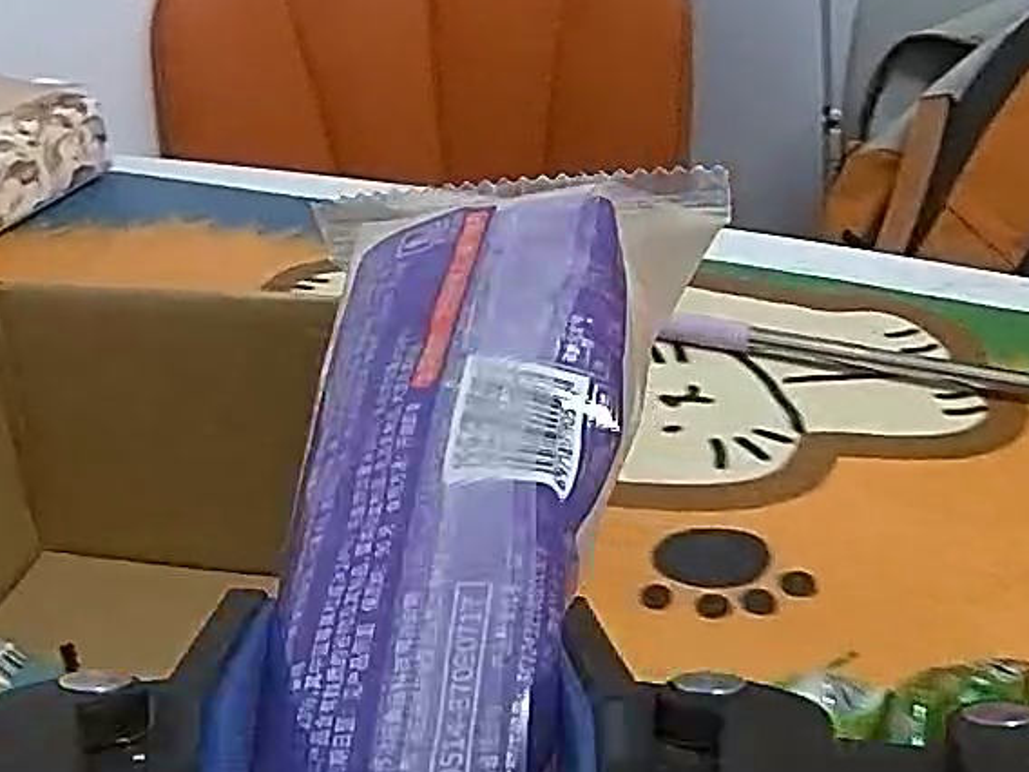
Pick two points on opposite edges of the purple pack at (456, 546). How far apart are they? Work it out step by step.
Real span ≈ 2.9 cm
Endpoints: (293, 522), (578, 565)
Span in the image = √((578 - 293)² + (565 - 522)²) = 288 px
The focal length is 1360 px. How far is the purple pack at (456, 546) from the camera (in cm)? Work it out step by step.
Distance = focal length · real span / span in the image = 1360 · 2.9 / 288 = 13.7 cm
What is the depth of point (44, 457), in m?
0.424
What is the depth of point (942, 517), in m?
0.415
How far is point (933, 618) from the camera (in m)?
0.373
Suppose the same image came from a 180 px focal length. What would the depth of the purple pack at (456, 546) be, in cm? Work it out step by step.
Distance = focal length · real span / span in the image = 180 · 2.9 / 288 = 1.8 cm
